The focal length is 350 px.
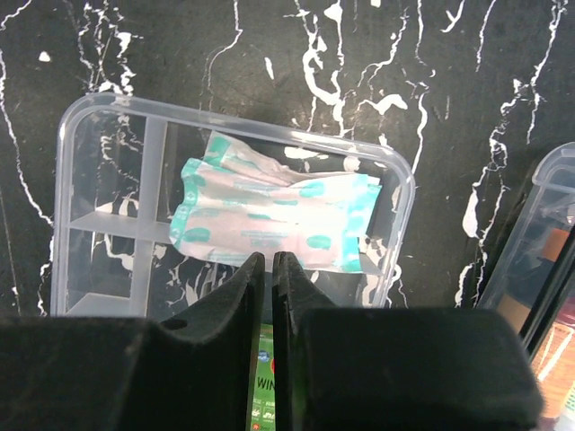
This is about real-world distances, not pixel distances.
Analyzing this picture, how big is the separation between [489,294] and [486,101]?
0.107 m

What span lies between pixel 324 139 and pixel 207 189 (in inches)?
2.38

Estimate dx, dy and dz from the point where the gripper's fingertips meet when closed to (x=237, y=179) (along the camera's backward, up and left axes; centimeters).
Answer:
(-1.5, 3.5, 1.5)

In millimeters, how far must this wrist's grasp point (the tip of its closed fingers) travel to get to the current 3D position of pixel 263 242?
19

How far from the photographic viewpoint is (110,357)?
0.032 meters

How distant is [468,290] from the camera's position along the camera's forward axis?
20.5 centimetres

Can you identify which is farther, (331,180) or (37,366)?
(331,180)

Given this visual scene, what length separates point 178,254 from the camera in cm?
18.6

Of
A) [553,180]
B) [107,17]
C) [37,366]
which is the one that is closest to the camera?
[37,366]

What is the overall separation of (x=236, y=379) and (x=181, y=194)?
11.3 centimetres

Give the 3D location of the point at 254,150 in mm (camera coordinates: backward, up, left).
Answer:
(-174, 34, 16)

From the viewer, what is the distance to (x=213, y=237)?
0.161 m

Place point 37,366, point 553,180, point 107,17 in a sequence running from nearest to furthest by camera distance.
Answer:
point 37,366 < point 107,17 < point 553,180

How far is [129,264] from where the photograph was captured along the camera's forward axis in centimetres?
18.5

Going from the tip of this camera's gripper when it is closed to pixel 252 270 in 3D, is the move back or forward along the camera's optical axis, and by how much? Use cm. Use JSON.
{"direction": "back", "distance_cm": 3.1}

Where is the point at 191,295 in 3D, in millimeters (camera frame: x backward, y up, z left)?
(-192, -42, 52)

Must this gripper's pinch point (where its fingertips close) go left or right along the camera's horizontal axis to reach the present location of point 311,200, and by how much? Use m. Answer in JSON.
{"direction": "right", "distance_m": 0.019}

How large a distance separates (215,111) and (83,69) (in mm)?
62

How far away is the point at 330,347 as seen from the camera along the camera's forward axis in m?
0.033

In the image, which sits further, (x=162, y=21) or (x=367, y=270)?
(x=367, y=270)

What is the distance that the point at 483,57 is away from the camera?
174 millimetres

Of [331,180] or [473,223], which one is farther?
[473,223]

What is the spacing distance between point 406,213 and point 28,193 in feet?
0.630

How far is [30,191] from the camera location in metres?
0.172

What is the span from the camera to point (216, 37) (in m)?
0.163

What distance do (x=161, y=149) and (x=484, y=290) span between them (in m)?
0.194

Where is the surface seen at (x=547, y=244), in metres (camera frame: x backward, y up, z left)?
(-0.184, -0.014, -0.137)
